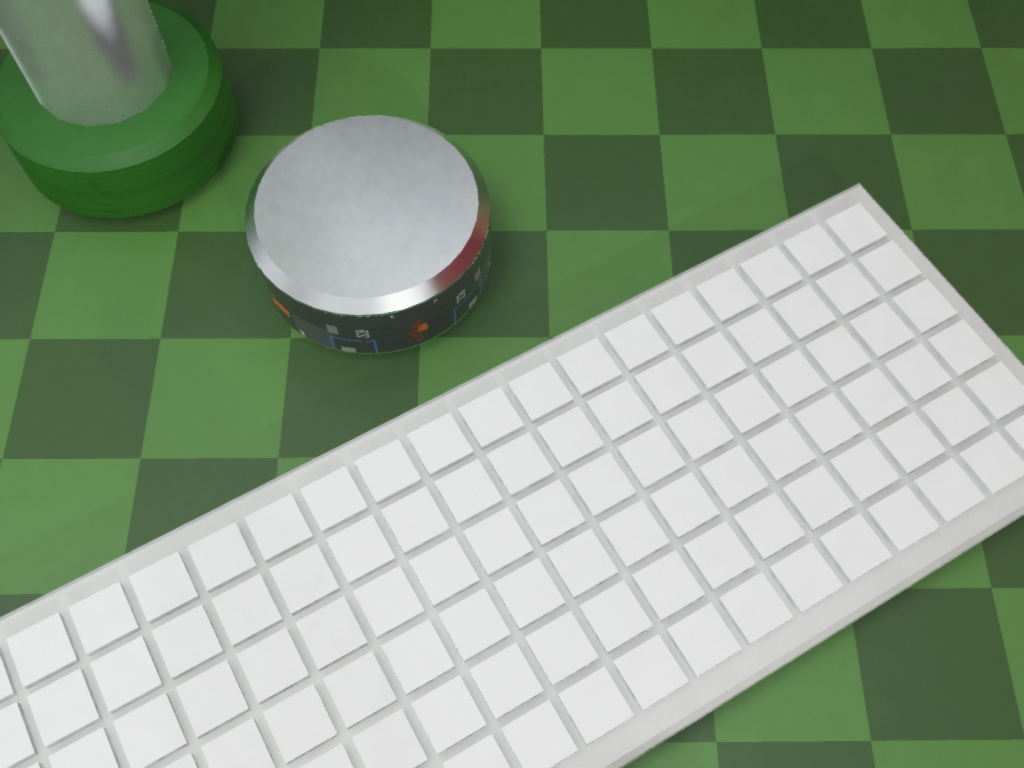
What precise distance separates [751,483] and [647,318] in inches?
2.72

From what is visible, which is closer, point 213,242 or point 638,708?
point 638,708

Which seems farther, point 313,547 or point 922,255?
point 922,255

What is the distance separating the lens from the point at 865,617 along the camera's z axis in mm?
330

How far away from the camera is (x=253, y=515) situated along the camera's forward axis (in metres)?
0.326

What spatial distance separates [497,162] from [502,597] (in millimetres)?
180

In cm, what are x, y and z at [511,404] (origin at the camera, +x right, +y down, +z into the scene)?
(0.0, 0.7, 34.7)

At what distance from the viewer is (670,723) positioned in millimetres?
301

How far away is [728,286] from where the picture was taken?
14.39 inches

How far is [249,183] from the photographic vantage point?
0.405 meters

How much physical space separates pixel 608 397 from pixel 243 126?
7.52 inches

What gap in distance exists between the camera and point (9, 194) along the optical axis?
15.83 inches

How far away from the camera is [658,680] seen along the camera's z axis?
304 millimetres

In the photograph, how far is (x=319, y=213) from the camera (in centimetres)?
35.6

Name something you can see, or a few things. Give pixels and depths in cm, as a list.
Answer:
- can (371, 233): 35.3 cm

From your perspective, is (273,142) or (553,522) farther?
(273,142)

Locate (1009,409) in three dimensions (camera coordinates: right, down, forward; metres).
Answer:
(0.165, 0.008, 0.345)

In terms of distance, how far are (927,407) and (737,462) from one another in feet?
0.223
